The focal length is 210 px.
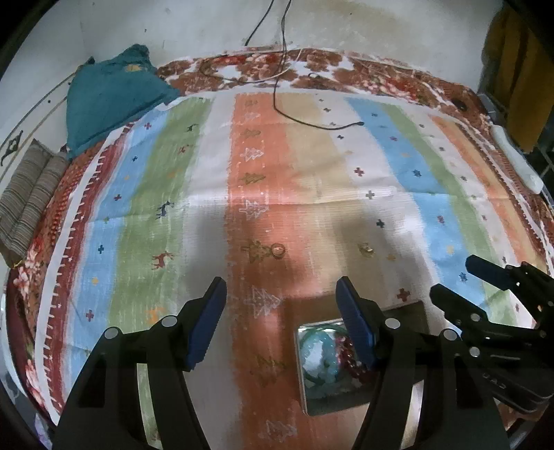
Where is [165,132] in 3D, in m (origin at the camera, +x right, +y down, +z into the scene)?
(-0.274, -0.228, 0.417)

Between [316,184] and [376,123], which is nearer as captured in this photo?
[316,184]

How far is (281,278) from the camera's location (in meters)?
0.26

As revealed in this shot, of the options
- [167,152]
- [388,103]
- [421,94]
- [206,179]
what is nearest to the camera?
[206,179]

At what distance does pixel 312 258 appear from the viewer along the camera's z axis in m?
0.28

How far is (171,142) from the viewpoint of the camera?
0.40 m

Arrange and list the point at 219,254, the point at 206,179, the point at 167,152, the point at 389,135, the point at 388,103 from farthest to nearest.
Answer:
the point at 388,103 > the point at 389,135 > the point at 167,152 > the point at 206,179 > the point at 219,254

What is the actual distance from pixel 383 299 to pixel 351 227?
0.11m

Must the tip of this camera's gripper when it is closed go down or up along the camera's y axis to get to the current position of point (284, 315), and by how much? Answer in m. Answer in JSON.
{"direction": "down", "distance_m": 0.066}

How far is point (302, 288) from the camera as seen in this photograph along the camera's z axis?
0.828 ft

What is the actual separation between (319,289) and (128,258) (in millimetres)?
278

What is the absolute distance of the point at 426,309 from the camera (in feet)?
0.76

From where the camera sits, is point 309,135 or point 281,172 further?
point 309,135

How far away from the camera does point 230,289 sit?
242 mm

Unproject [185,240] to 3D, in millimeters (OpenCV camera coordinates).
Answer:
(-133, 17, 278)

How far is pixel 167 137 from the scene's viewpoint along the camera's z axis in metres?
0.41

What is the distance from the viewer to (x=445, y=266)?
10.52 inches

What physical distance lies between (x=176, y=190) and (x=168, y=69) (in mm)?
710

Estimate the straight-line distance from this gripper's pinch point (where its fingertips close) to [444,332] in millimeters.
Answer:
98

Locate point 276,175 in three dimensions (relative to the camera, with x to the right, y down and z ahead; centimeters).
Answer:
(-0.7, -8.8, 34.8)

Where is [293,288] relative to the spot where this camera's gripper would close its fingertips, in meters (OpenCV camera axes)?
(0.016, 0.039, 0.121)

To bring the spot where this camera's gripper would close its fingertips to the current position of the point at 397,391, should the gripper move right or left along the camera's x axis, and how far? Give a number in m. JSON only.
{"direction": "right", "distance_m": 0.035}

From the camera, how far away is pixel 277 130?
0.42m

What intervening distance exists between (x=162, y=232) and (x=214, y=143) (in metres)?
0.21

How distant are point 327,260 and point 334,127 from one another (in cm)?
32.0

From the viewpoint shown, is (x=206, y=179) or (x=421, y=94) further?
(x=421, y=94)

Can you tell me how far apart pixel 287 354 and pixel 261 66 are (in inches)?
32.56
